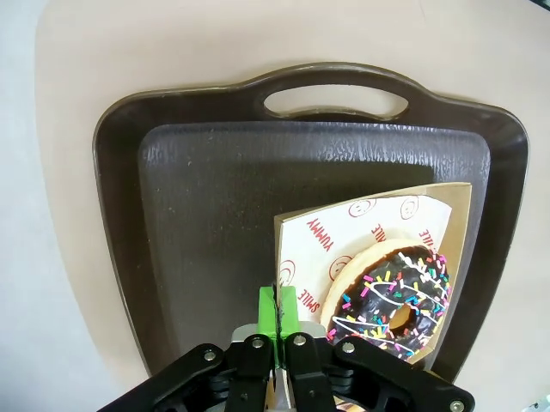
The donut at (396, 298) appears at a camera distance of 6.5 inches.
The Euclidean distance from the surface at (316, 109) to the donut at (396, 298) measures 4.7 inches.
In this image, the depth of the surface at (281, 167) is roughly 7.5 inches.
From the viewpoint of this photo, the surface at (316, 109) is 7.0 inches away.
